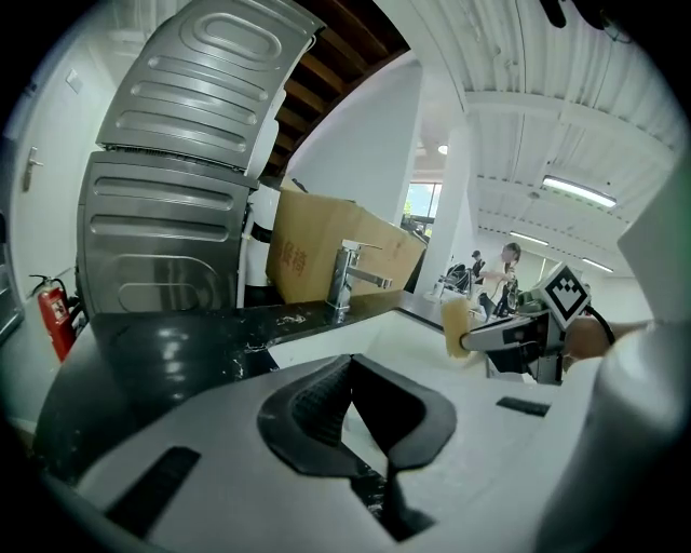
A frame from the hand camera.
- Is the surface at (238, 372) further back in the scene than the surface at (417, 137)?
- No
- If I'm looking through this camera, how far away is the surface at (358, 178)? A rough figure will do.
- Around 45 inches
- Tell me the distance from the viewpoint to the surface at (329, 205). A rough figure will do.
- Around 18 inches
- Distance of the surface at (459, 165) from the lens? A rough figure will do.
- Around 53 inches
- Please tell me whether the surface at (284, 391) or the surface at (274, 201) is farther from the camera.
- The surface at (274, 201)
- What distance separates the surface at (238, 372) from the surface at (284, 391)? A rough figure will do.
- Around 6 inches
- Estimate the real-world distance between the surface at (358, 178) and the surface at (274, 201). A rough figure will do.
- Around 26 inches
